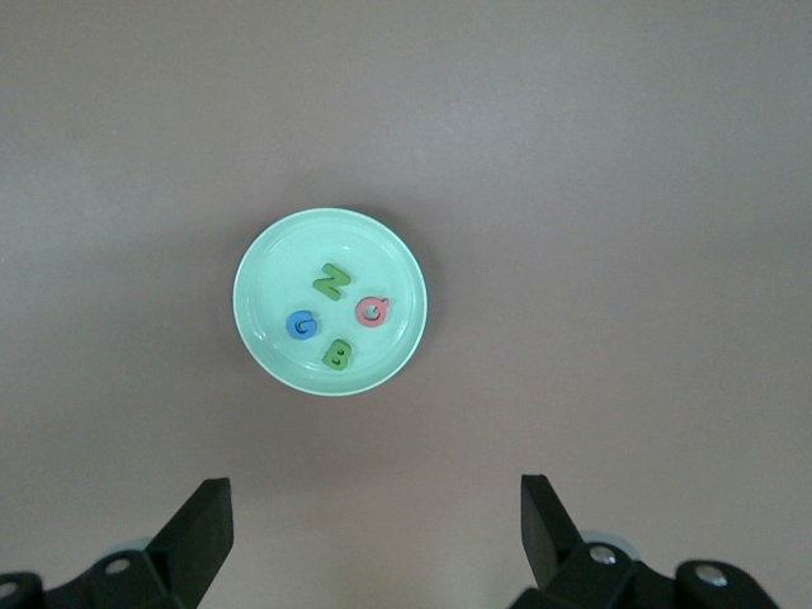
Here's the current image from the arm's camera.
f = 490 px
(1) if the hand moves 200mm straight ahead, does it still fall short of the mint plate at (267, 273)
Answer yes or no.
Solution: Yes
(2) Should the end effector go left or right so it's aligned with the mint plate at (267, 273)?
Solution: The answer is left.
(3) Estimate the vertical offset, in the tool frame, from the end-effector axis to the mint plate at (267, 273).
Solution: The gripper should go 53mm up.
